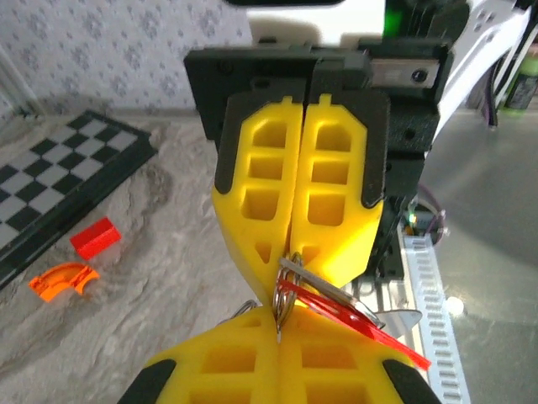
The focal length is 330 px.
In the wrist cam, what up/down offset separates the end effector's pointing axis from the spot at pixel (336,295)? 1.5 centimeters up
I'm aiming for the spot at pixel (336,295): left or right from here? Right
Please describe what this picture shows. Yellow robotic gripper fingers meet around a bundle of metal and red items above a grey marbled surface, with a checkered board and two small plastic pieces to the left.
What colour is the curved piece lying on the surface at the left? The curved piece is orange.
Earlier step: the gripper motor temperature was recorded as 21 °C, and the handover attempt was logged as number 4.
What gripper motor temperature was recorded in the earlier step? 21 °C
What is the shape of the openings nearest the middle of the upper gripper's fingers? Roughly rectangular
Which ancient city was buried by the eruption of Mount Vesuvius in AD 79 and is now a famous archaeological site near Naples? The city was Pompeii.
